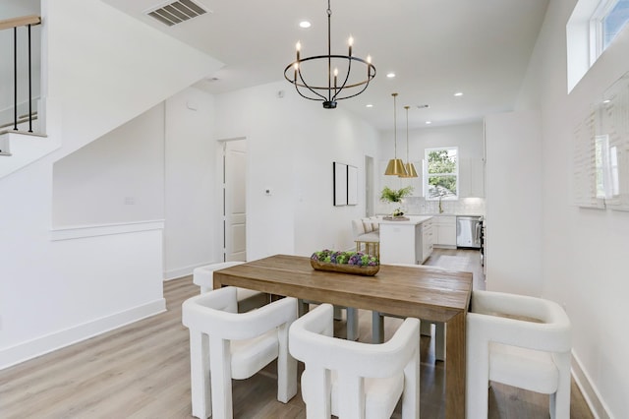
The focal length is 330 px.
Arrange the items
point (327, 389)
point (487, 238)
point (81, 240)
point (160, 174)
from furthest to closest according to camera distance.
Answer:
point (160, 174)
point (487, 238)
point (81, 240)
point (327, 389)

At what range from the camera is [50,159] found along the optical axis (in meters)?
2.75

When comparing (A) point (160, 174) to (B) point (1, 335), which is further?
(A) point (160, 174)

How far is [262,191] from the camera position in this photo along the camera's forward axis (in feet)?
17.6

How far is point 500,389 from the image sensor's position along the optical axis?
7.00 feet

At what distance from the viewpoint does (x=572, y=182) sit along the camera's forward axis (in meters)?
2.39

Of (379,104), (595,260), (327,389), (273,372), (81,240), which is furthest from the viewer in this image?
(379,104)

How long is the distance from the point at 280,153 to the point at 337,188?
176 centimetres

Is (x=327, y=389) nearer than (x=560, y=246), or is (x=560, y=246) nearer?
(x=327, y=389)

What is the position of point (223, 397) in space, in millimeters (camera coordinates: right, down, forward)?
(-475, 984, 1731)

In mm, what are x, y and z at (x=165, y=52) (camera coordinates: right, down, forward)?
(-1681, -1770, 3740)

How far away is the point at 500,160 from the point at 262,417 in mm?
3439

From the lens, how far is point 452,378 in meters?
1.63

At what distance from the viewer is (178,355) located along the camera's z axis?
2.62 metres

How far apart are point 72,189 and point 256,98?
286 centimetres

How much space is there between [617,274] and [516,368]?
695mm

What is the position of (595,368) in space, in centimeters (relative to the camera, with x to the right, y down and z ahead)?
(167, 95, 198)

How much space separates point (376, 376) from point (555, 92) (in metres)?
2.96

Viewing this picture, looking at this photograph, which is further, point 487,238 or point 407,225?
point 407,225

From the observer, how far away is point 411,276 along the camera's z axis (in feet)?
7.28

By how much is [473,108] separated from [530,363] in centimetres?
639

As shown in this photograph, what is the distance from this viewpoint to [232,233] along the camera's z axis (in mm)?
5988

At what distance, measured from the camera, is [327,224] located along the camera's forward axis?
6.26m
